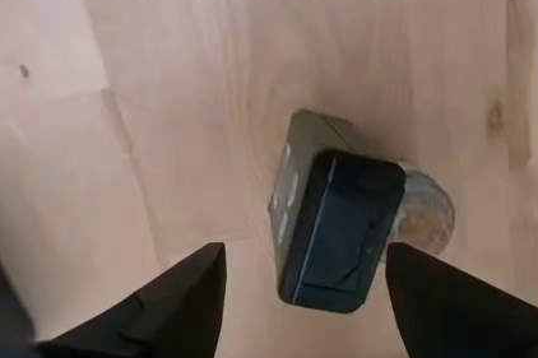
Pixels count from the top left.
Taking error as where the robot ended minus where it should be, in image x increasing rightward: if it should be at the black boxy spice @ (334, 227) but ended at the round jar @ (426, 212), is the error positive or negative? positive
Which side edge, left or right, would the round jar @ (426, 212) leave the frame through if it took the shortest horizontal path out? right
